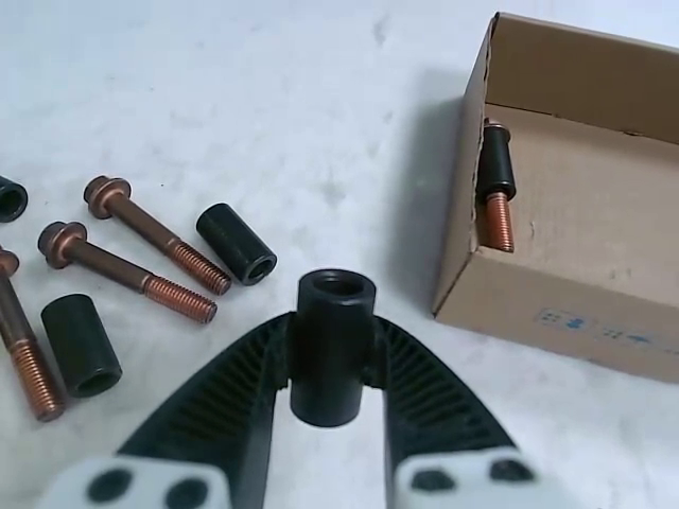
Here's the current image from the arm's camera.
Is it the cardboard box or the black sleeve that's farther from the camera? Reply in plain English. Between the cardboard box and the black sleeve, the greater distance from the camera belongs to the cardboard box.
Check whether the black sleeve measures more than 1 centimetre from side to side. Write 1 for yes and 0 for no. 1
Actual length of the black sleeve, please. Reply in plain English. Measured along its longest side, the black sleeve is about 4 centimetres.
